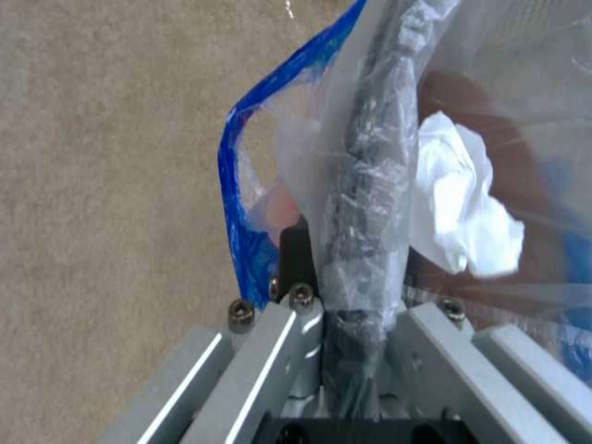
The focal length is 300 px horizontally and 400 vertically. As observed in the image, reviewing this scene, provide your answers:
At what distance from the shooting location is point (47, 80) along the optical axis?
37.3cm

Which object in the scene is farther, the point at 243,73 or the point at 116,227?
the point at 243,73

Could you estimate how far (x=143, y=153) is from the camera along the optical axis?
15.65 inches

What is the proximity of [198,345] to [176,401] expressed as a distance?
0.014 m

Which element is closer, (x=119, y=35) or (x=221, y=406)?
(x=221, y=406)

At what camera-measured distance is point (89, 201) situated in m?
0.372

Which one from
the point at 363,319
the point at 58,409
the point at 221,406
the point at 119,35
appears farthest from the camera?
the point at 119,35

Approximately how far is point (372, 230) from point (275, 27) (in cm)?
45.0

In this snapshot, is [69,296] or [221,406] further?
[69,296]

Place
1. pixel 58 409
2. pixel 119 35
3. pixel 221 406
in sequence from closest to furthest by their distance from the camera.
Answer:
1. pixel 221 406
2. pixel 58 409
3. pixel 119 35

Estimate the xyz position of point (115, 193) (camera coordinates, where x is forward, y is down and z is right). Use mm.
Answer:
(383, -25, -230)

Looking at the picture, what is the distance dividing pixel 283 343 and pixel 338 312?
22 millimetres

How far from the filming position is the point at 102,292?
366 millimetres

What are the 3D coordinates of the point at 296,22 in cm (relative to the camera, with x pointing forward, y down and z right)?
(48.4, -23.8, 0.2)

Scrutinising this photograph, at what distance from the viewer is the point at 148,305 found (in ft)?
1.246

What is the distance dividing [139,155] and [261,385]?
394mm

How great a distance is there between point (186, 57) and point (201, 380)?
1.400 ft

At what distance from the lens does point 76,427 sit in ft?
1.126

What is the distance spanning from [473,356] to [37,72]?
497 millimetres

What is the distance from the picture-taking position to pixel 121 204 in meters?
0.383

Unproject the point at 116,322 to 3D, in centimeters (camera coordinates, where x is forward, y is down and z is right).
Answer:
(36.7, 9.6, -22.0)

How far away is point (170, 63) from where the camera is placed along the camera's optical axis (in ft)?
1.378

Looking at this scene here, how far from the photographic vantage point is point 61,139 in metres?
0.370
